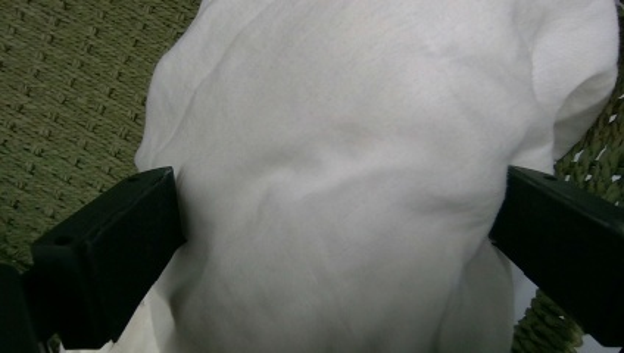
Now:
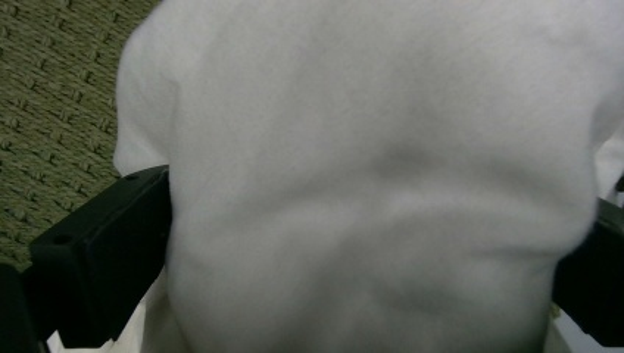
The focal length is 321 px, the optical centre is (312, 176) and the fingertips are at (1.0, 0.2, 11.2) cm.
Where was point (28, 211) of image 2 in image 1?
[56, 208]
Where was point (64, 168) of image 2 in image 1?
[88, 171]
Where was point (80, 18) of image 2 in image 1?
[105, 44]
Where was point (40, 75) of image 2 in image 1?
[70, 92]
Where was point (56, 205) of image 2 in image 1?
[81, 203]
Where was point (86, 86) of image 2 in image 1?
[109, 100]
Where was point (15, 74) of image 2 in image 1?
[49, 91]
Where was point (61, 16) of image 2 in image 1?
[89, 43]
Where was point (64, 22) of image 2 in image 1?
[91, 47]
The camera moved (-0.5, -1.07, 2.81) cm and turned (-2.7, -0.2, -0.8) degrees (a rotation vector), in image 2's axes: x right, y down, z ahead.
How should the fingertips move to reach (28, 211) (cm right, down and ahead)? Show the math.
In image 1: (56, 208)
Lens distortion: small
Corrected for the turn = (56, 208) rotated by (2.7, 0.2, 0.8) degrees = (58, 189)
Disparity in x = 58 − 28 = 30 px
Pixels from centre = 58 − 312 = -254 px
Depth = (focal length × move right − pixels from centre × move ahead) ÷ disparity = (321 × (-0.5) − (-254) × 2.81) ÷ 30 = (-160.5 − (-713.74)) ÷ 30 = 553.24 ÷ 30 = 18.4 cm
Right of the camera ≈ -16.5 cm
Down from the camera ≈ 2.0 cm
Offset = (right, down, depth) − fingertips = (-16.5, 2.0, 18.4) − (1.0, 0.2, 11.2) = (-17.5, 1.8, 7.2) cm
Is that point where the fingertips would close? no
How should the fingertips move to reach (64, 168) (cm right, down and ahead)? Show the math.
In image 1: (88, 171)
Lens distortion: small
Corrected for the turn = (88, 171) rotated by (2.7, 0.2, 0.8) degrees = (89, 153)
Disparity in x = 89 − 64 = 25 px
Pixels from centre = 89 − 312 = -223 px
Depth = (focal length × move right − pixels from centre × move ahead) ÷ disparity = (321 × (-0.5) − (-223) × 2.81) ÷ 25 = (-160.5 − (-626.63)) ÷ 25 = 466.13 ÷ 25 = 18.6 cm
Right of the camera ≈ -14.6 cm
Down from the camera ≈ -0.5 cm
Offset = (right, down, depth) − fingertips = (-14.6, -0.5, 18.6) − (1.0, 0.2, 11.2) = (-15.6, -0.7, 7.4) cm
Is that point where the fingertips would close? no
